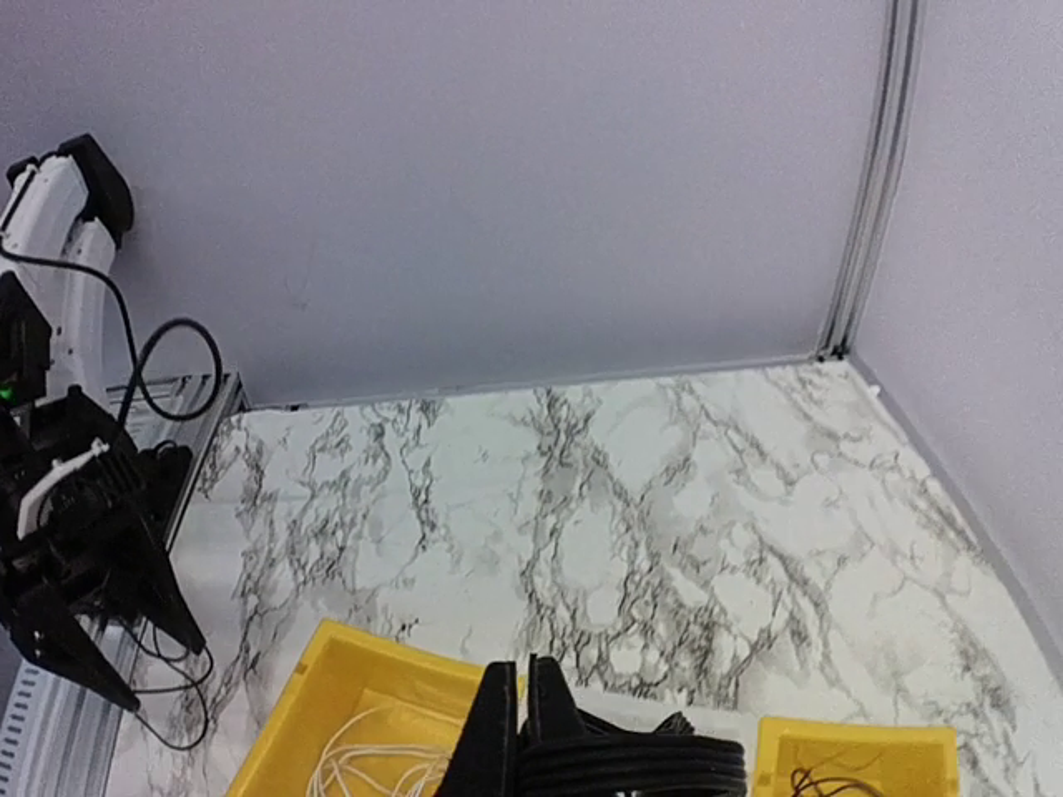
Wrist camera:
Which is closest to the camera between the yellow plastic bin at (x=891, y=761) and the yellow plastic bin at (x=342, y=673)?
yellow plastic bin at (x=891, y=761)
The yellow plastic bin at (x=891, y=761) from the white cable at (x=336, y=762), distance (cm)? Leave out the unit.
31.5
